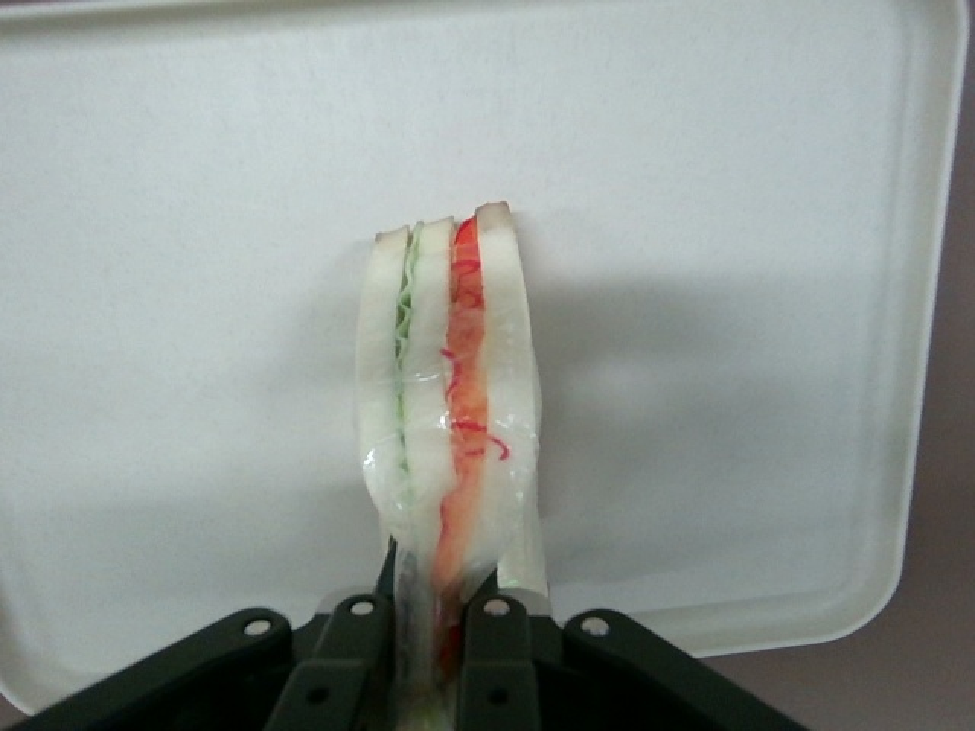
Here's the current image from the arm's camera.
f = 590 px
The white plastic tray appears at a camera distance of 8.3 inches.
